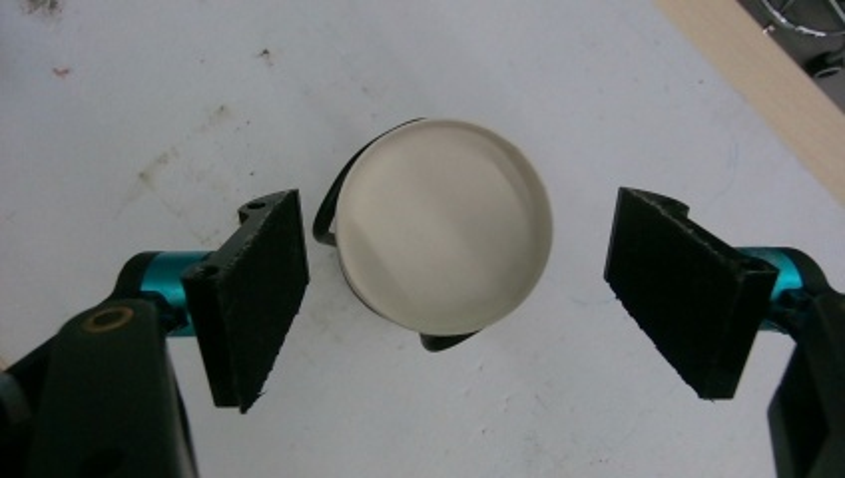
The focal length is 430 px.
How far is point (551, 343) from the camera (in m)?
0.297
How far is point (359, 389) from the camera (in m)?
0.287
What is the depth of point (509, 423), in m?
0.290
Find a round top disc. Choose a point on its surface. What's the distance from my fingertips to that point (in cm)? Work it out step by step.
Where the fingertips would meet: at (456, 271), depth ≈ 11.2 cm
Round top disc: at (445, 226), depth ≈ 11.8 cm
Forward = object depth - fingertip depth = 11.8 - 11.2 = 0.6 cm
Right of the fingertips ≈ -0.2 cm
Down from the fingertips ≈ -1.2 cm
Total distance = √(forward² + right² + down²) = √(0.6² + (-0.2)² + (-1.2)²) = 1.4 cm
